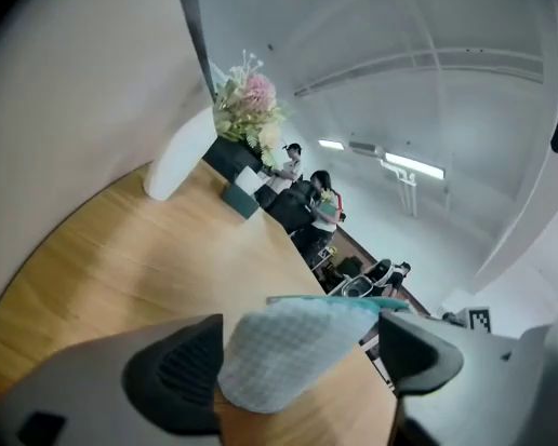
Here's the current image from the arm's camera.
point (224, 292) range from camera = 0.26 m
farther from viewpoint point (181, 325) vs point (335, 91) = point (335, 91)
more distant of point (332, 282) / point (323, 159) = point (323, 159)
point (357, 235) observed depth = 3.68 m
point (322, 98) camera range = 3.68 m
